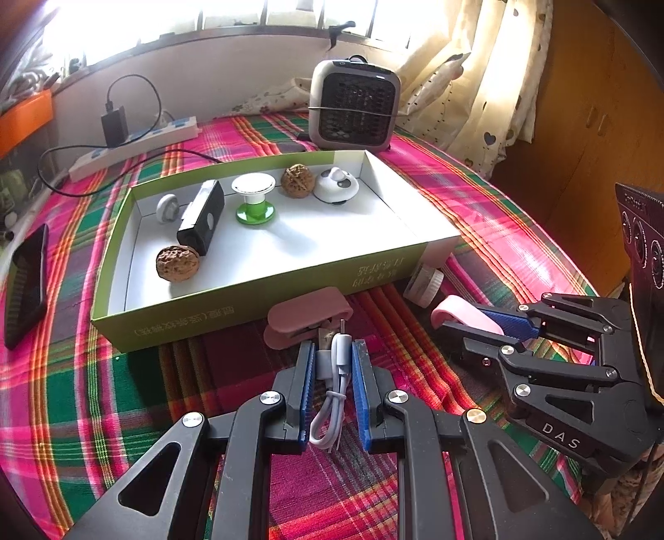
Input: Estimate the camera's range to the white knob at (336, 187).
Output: roughly 0.220 meters
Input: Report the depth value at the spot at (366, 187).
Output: roughly 0.256 meters
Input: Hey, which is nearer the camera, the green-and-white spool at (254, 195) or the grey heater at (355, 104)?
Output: the green-and-white spool
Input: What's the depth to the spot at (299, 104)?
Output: roughly 0.445 meters
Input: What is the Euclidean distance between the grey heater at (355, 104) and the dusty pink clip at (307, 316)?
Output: roughly 0.284 meters
